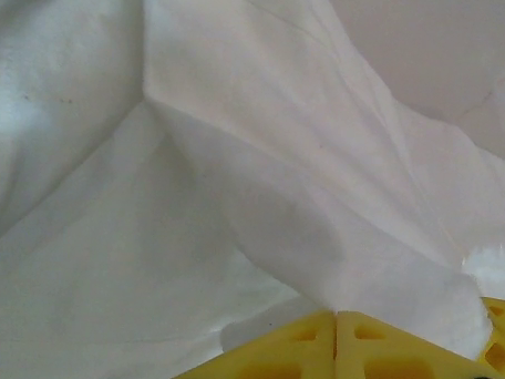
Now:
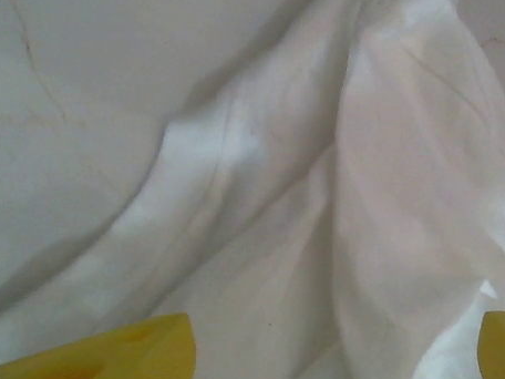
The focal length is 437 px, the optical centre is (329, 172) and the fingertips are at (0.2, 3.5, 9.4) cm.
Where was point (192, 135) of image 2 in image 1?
out of view
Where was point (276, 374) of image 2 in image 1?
[105, 334]
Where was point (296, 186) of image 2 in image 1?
[99, 151]
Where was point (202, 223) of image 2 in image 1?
out of view
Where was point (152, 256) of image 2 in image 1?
out of view
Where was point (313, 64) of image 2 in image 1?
[104, 10]
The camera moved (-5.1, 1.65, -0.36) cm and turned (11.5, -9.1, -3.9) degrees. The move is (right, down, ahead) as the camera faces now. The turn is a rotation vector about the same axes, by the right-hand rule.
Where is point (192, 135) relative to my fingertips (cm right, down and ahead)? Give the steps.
In image 1: out of view, so can't triangulate
Estimated depth ≈ 17.1 cm
Right of the camera = (x - centre x) * depth / focal length = (192 - 329) * 17.1 / 437 = -5.4 cm
Down from the camera = (y - centre y) * depth / focal length = (135 - 172) * 17.1 / 437 = -1.4 cm
From the fingertips = (right, down, depth) - fingertips = (-5.4, -1.4, 17.1) - (0.2, 3.5, 9.4) = (-5.6, -4.9, 7.7) cm
Would the fingertips close on that exact spot? no
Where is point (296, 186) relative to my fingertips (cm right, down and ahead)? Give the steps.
In image 1: (99, 151)
Lens distortion: small
With the camera's turn undone = (99, 151) rotated by (-11.5, 9.1, 3.9) degrees = (179, 225)
Shift in x = 179 - 296 = -117 px
Pixels from centre = 179 - 329 = -150 px
Depth = (focal length * move right - pixels from centre * move ahead) / shift = (437 * (-5.1) - (-150) * (-0.36)) / (-117) = (-2228.7 - 54) / (-117) = -2282.7 / (-117) = 19.5 cm
Right of the camera = (x - centre x) * depth / focal length = (296 - 329) * 19.5 / 437 = -1.5 cm
Down from the camera = (y - centre y) * depth / focal length = (186 - 172) * 19.5 / 437 = 0.6 cm
From the fingertips = (right, down, depth) - fingertips = (-1.5, 0.6, 19.5) - (0.2, 3.5, 9.4) = (-1.7, -2.9, 10.1) cm
Would the fingertips close on that exact spot? no
